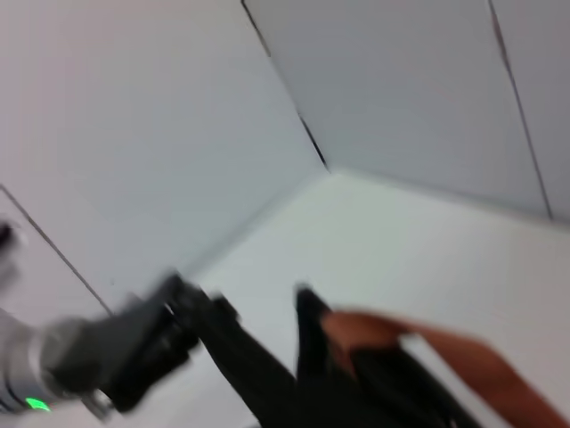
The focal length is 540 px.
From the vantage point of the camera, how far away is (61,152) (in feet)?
2.294

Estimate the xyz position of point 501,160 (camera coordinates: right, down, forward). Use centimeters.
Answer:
(22.5, -5.8, 58.0)

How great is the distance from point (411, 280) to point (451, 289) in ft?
0.171

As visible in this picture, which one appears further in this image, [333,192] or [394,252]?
[333,192]

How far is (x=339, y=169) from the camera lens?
0.878 m

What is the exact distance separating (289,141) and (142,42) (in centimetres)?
26.9

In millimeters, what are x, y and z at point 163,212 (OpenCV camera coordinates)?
(-187, -4, 789)

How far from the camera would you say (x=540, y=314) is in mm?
502

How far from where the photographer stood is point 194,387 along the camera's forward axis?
25.62 inches

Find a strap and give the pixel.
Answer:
[435,364]

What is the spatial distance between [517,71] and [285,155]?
441 millimetres

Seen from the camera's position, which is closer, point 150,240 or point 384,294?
point 384,294

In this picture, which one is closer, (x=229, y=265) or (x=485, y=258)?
(x=485, y=258)

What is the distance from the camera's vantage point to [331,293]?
0.668m

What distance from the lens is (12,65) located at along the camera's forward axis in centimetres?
64.8

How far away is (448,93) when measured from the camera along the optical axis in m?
0.576

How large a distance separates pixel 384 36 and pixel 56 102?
409mm

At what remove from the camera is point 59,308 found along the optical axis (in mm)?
742
